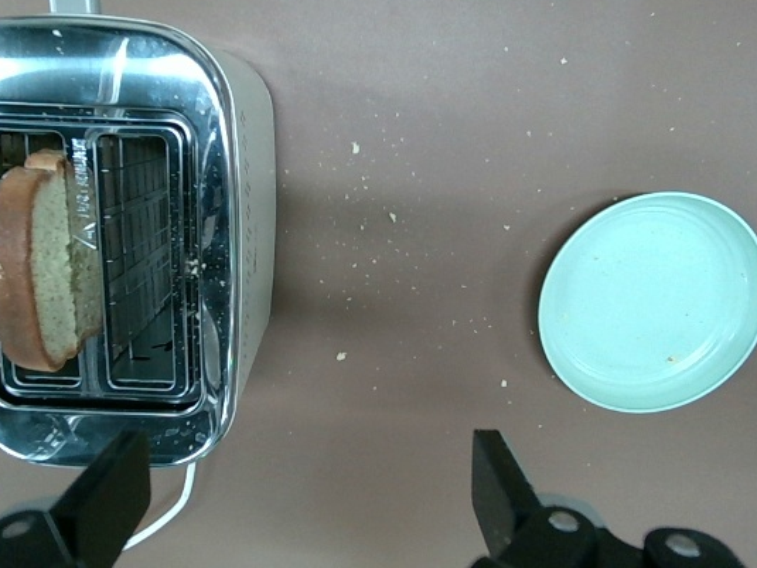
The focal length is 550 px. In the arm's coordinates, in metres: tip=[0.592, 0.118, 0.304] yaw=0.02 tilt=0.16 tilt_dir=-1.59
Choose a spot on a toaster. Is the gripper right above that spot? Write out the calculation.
Toaster: pixel (237, 172)
Where the gripper would land: (336, 217)
Error right in the picture ≈ -0.047 m
Error up in the picture ≈ 0.063 m
Picture right, in the arm's axes = (cos(yaw), sin(yaw)) = (cos(0.02), sin(0.02)) = (1.000, 0.020)
Picture up, in the arm's axes = (-sin(yaw), cos(yaw)) = (-0.020, 1.000)
Move = error right * picture right + error up * picture up = -0.047 * (1.000, 0.020) + 0.063 * (-0.020, 1.000) = (-0.048, 0.062) m
Goal = tip + move = (0.592, 0.118) + (-0.048, 0.062) = (0.544, 0.180) m
Distance to move = sqrt((-0.048)^2 + 0.062^2) = 0.078 m
Lined up (within 0.02 m)? 0.078 >= 0.02, so no
